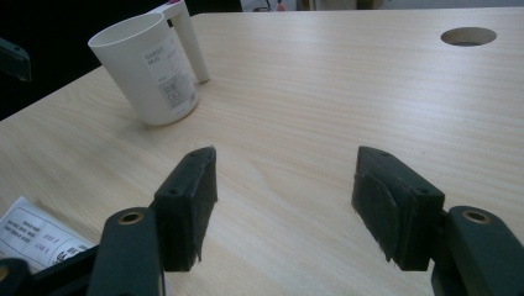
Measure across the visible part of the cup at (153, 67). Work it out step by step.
Real span ≈ 11.6 cm
Endpoints: (134, 18), (175, 121)
Span in pixels = √((175 − 134)² + (121 − 18)²) = 111 px
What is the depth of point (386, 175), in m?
0.082
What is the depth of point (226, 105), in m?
0.297
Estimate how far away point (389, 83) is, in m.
0.260
